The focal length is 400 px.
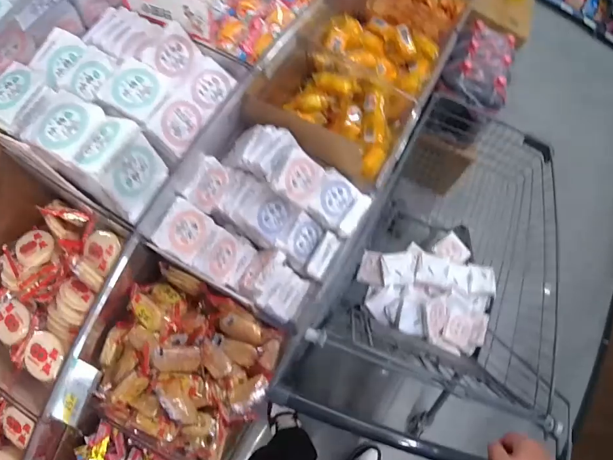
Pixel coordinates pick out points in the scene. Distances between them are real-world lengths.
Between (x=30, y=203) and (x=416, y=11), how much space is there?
1155mm

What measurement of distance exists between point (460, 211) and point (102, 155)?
4.025ft

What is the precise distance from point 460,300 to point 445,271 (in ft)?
0.291

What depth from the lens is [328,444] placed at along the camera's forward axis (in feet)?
4.012

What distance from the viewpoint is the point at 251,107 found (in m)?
0.727

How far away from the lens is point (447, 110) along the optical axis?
46.45 inches

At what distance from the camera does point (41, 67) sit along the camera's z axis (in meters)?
0.447

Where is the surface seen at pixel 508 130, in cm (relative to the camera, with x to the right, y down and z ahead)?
(55.4, -28.3, 98.9)

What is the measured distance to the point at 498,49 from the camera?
1.136m

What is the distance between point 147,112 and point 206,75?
125mm

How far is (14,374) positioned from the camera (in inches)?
21.10

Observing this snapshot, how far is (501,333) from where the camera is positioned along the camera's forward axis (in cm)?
92.9

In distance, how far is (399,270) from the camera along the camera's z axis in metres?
1.029

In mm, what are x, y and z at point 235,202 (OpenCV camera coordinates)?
(-127, -50, 716)

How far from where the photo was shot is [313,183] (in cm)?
70.4

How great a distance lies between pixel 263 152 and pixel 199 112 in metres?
0.146

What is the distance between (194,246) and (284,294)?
0.191 metres

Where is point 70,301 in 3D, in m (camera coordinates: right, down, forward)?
(-0.386, 0.110, 0.567)

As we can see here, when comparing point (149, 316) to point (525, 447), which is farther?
point (149, 316)
